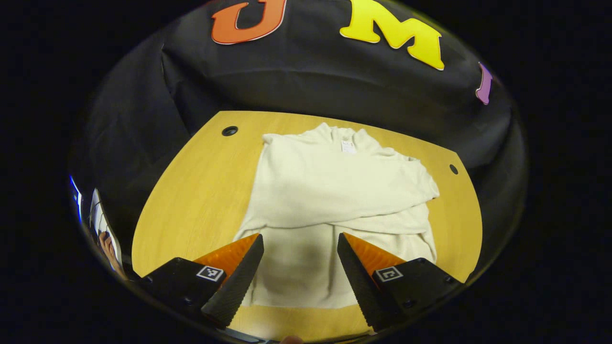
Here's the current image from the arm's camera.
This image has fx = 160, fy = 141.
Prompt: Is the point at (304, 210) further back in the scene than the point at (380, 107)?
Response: No.

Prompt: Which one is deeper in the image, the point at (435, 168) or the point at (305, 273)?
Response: point at (435, 168)

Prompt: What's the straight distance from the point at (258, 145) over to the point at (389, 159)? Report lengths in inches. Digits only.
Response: 14.2

